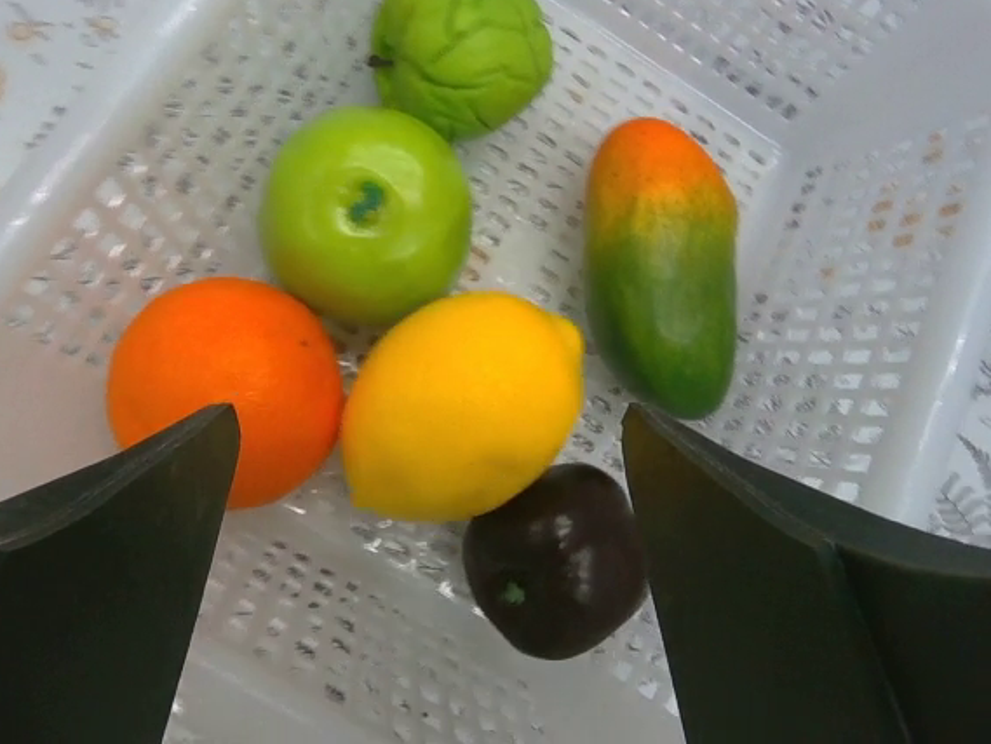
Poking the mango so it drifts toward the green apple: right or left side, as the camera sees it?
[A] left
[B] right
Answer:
[B]
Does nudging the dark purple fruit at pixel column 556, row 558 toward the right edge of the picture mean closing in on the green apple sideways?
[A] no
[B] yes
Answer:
[A]
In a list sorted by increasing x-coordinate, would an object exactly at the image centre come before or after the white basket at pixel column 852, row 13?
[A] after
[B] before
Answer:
[B]
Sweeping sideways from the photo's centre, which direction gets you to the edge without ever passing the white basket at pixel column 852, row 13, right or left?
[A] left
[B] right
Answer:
[A]
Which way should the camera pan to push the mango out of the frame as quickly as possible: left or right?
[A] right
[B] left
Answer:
[B]
